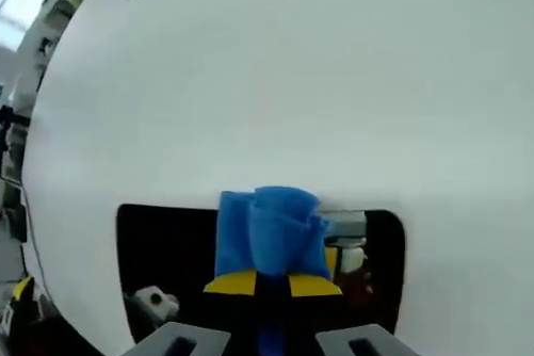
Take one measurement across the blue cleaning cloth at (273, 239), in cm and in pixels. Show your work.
Real span ≈ 4.3 cm
Opposite edges: (272, 276), (275, 186)
Span in pixels = √((275 - 272)² + (276 - 186)²) = 90 px
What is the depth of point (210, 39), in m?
0.177
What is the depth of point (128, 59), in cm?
21.4
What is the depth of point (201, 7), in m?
0.191
